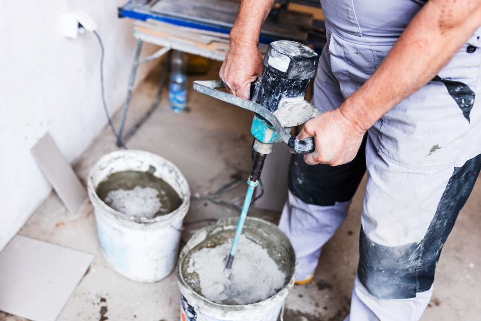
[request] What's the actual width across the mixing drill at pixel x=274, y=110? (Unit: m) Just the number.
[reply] 0.27
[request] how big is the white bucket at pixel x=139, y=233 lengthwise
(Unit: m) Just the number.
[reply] 0.38
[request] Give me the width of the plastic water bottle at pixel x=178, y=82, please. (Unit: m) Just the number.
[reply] 0.07
